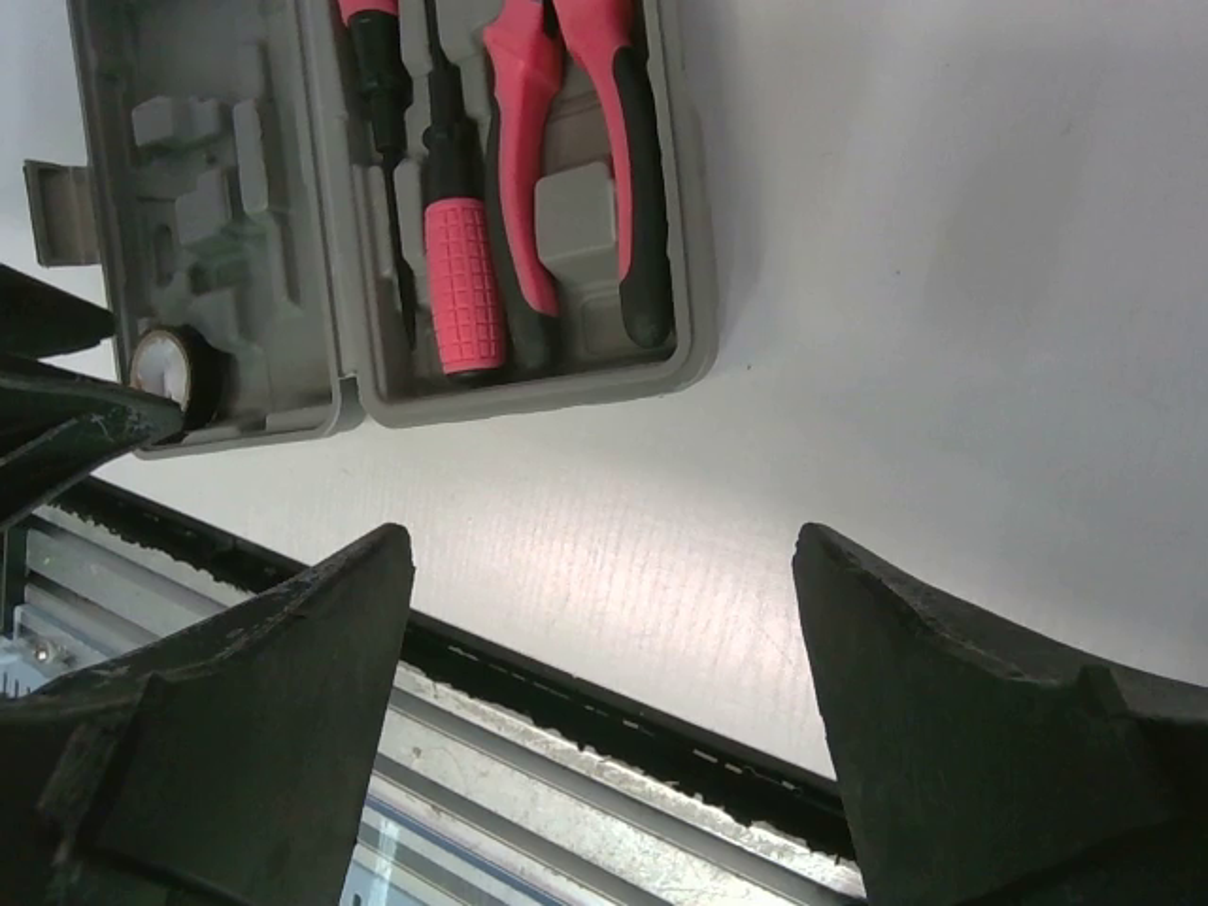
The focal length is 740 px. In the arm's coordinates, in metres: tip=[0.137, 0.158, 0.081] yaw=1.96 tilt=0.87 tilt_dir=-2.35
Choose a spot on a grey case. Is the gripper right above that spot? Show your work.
Grey case: at (236, 199)
Going straight down, the gripper lands at: (712, 482)
Gap right in the image ≈ -0.184 m
Gap up in the image ≈ 0.098 m
Image right, in the arm's axes = (cos(yaw), sin(yaw)) = (cos(1.96), sin(1.96)) = (-0.379, 0.925)
Image up, in the arm's axes = (-sin(yaw), cos(yaw)) = (-0.925, -0.379)
Move = gap right × image right + gap up × image up = -0.184 × (-0.379, 0.925) + 0.098 × (-0.925, -0.379) = (-0.021, -0.207) m
Goal = tip + move = (0.137, 0.158) + (-0.021, -0.207) = (0.116, -0.049) m
Length of the move = √((-0.021)² + (-0.207)²) = 0.208 m
Lined up (within 0.02 m)? 0.208 ≥ 0.02, so no
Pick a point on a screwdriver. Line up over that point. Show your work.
Screwdriver: at (467, 312)
Going straight down, the gripper lands at: (712, 482)
Gap right in the image ≈ -0.070 m
Gap up in the image ≈ 0.050 m
Image right, in the arm's axes = (cos(yaw), sin(yaw)) = (cos(1.96), sin(1.96)) = (-0.379, 0.925)
Image up, in the arm's axes = (-sin(yaw), cos(yaw)) = (-0.925, -0.379)
Move = gap right × image right + gap up × image up = -0.070 × (-0.379, 0.925) + 0.050 × (-0.925, -0.379) = (-0.020, -0.084) m
Goal = tip + move = (0.137, 0.158) + (-0.020, -0.084) = (0.117, 0.074) m
Length of the move = √((-0.020)² + (-0.084)²) = 0.086 m
Lined up before moving (within 0.02 m)? 0.086 ≥ 0.02, so no
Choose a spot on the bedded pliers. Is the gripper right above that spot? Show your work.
Bedded pliers: at (525, 38)
Going straight down, the gripper lands at: (712, 482)
Gap right in the image ≈ -0.049 m
Gap up in the image ≈ 0.126 m
Image right, in the arm's axes = (cos(yaw), sin(yaw)) = (cos(1.96), sin(1.96)) = (-0.379, 0.925)
Image up, in the arm's axes = (-sin(yaw), cos(yaw)) = (-0.925, -0.379)
Move = gap right × image right + gap up × image up = -0.049 × (-0.379, 0.925) + 0.126 × (-0.925, -0.379) = (-0.098, -0.093) m
Goal = tip + move = (0.137, 0.158) + (-0.098, -0.093) = (0.039, 0.065) m
Length of the move = √((-0.098)² + (-0.093)²) = 0.135 m
Lined up (within 0.02 m)? 0.135 ≥ 0.02, so no
